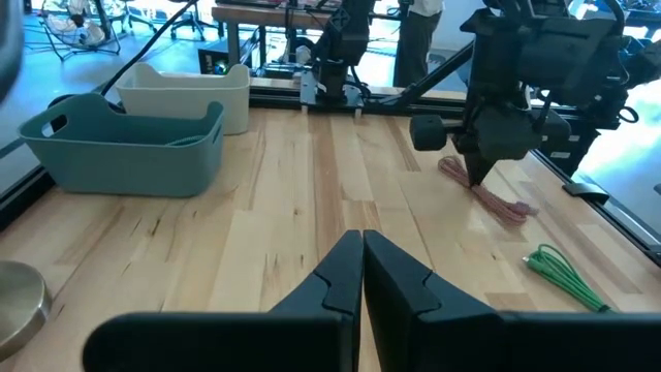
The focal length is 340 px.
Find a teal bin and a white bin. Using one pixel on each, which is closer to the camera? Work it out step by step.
Teal bin: pixel (116, 153), depth ~ 36.0 cm
White bin: pixel (159, 94), depth ~ 48.3 cm
Compare the depths: 36.0 < 48.3
Closer to the camera: teal bin
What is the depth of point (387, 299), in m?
0.074
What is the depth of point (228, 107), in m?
0.514
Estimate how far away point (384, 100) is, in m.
0.695
